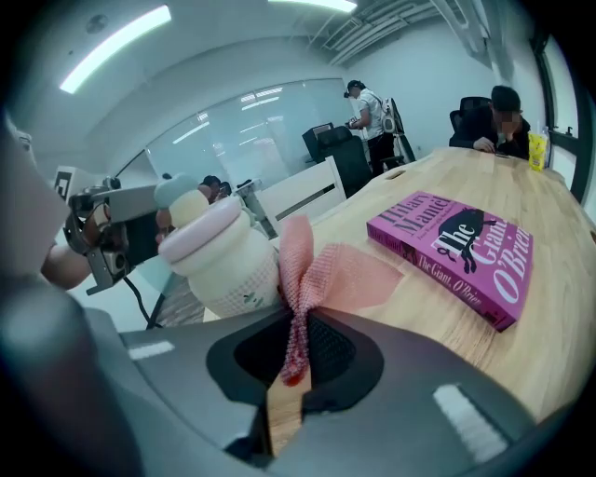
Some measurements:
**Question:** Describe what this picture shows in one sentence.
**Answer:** A gripper holds a piece of pink cloth over a table with a purple book on it, in an office-like room with people in the background.

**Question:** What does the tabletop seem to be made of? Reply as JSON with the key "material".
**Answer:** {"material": "wood"}

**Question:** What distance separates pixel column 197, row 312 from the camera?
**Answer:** 122 centimetres

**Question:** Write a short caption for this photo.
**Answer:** Gripper holding pink cloth near a book

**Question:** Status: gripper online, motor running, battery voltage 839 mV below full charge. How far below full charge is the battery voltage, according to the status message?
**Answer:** 839 mV

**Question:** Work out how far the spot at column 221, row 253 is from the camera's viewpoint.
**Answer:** 7 centimetres

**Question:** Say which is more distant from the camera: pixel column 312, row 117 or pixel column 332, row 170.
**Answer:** Pixel column 312, row 117

